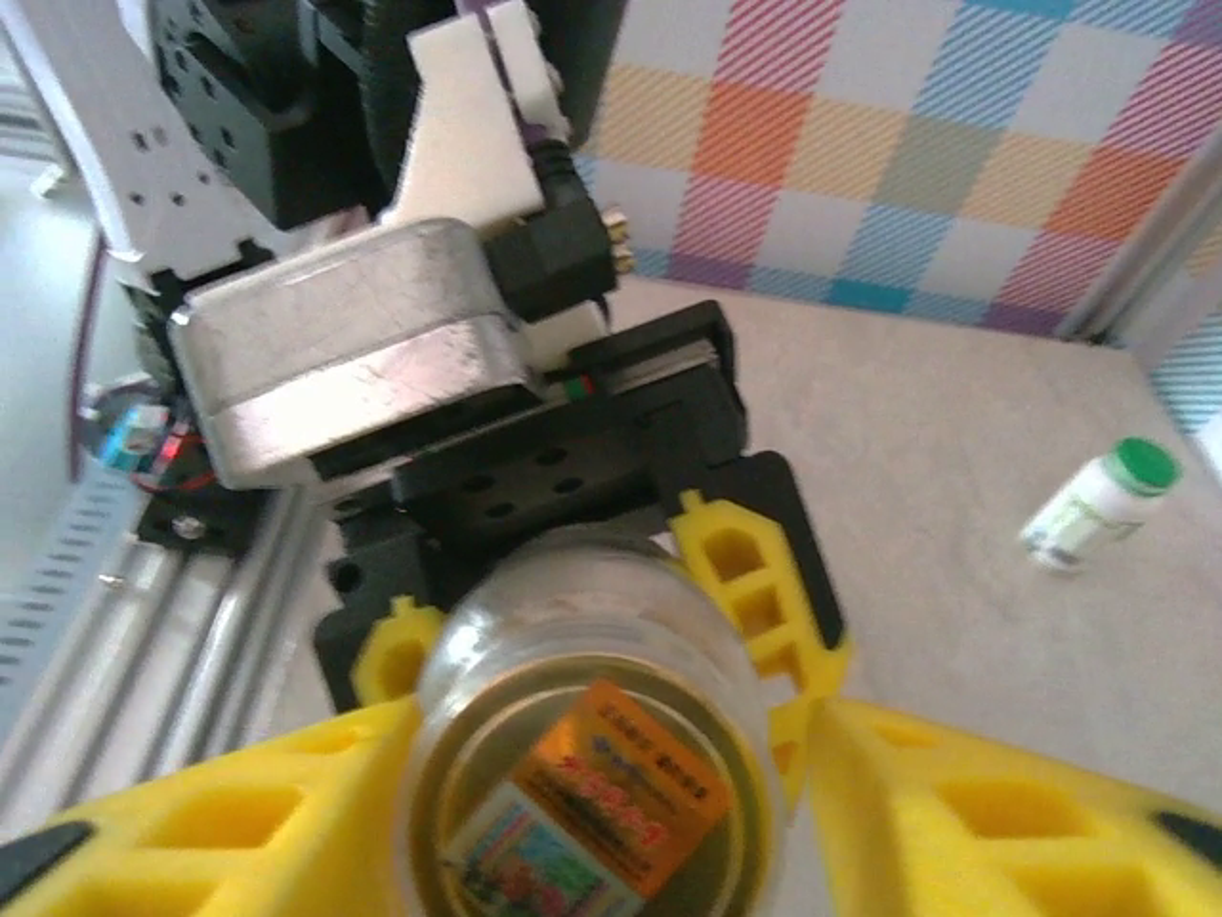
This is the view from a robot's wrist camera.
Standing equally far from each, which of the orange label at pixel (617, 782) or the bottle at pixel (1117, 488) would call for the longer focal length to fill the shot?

the orange label

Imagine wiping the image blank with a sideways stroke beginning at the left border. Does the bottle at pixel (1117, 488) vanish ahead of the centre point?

no

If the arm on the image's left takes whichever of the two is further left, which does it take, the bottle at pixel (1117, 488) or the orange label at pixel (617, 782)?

the orange label

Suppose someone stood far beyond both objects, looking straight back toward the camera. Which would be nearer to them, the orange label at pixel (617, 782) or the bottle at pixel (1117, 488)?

the bottle

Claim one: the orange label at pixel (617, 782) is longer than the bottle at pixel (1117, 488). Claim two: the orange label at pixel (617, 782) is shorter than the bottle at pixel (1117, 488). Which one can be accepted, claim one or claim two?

claim two

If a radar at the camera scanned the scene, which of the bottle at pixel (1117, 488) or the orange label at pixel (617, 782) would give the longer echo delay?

the bottle

